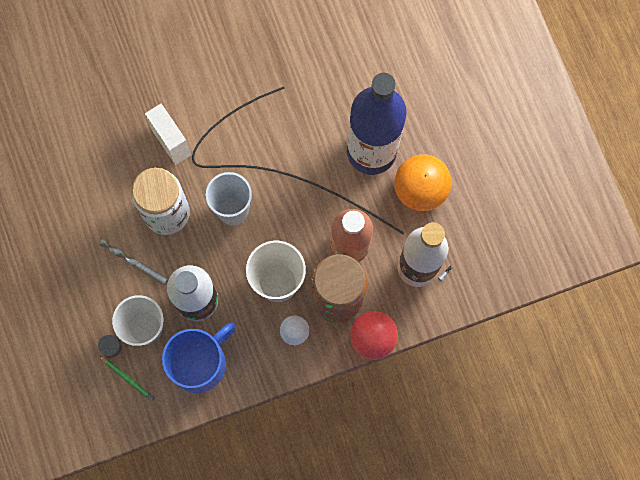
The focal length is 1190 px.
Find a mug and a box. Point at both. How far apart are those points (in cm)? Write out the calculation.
Mug: at (196, 358), depth ≈ 173.4 cm
Box: at (168, 134), depth ≈ 172.5 cm
Offset across the image ≈ 32.8 cm
Depth offset = 173.4 - 172.5 = 0.9 cm
Distance = sqrt(offset across the image^2 + depth offset^2) = sqrt(32.8^2 + 0.9^2) = 32.8 cm
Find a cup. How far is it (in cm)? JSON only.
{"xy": [275, 270], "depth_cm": 176.2}
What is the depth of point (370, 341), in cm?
167.9
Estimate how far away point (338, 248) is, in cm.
169.0
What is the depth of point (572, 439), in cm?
240.7
